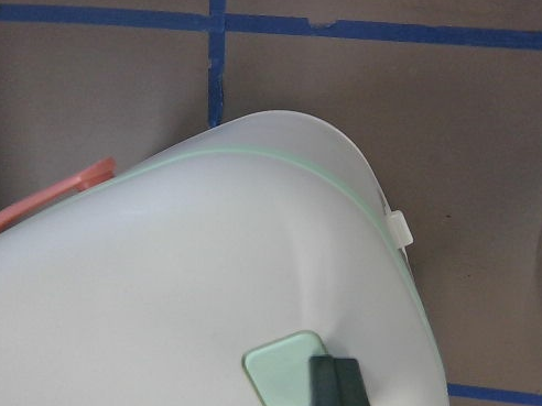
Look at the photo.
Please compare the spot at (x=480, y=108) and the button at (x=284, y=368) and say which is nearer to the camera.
The closer one is the button at (x=284, y=368).

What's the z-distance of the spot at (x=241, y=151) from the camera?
Maybe 16.6 cm.

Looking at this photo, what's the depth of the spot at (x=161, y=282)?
15.5 cm from the camera.

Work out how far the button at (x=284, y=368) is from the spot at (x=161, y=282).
The distance is about 4.5 cm.

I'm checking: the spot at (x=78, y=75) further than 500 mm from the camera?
no

